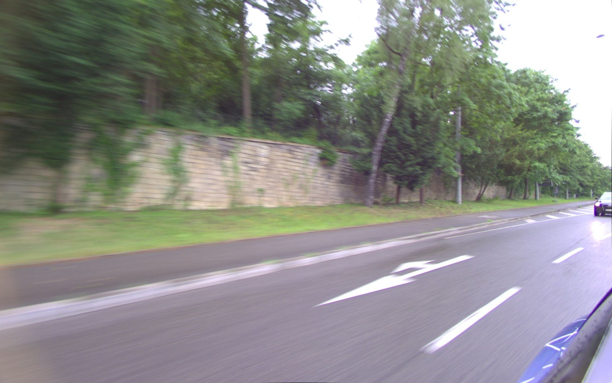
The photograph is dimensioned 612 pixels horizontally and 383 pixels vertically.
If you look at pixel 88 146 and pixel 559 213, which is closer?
pixel 88 146

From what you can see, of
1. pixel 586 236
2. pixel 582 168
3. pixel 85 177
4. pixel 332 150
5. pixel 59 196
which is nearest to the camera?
pixel 59 196

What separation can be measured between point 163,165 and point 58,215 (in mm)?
3834

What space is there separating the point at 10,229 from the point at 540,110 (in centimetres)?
4736

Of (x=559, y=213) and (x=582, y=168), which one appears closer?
(x=559, y=213)

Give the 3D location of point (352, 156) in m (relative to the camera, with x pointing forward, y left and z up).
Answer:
(17.82, -2.86, 1.68)

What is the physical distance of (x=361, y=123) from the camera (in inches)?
662

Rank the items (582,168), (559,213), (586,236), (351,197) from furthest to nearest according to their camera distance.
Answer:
(582,168), (559,213), (351,197), (586,236)

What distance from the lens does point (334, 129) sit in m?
19.9

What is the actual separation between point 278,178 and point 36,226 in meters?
9.45

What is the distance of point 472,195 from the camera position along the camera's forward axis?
32.2 metres

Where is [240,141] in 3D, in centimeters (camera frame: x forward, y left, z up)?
(1406, 273, 197)

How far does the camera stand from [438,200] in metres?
24.8

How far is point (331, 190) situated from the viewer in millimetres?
18003

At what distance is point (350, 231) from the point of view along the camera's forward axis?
9.95m

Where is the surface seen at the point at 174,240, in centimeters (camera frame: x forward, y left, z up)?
(777, 313, -124)

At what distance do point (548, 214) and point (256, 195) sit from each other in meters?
19.6

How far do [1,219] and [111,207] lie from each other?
3.01 m

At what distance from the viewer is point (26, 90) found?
6.68 metres

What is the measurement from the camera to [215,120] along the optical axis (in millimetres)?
14412

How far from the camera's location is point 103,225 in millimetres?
8784

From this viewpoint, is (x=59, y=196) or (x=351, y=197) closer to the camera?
(x=59, y=196)

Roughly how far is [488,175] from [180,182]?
85.6 ft
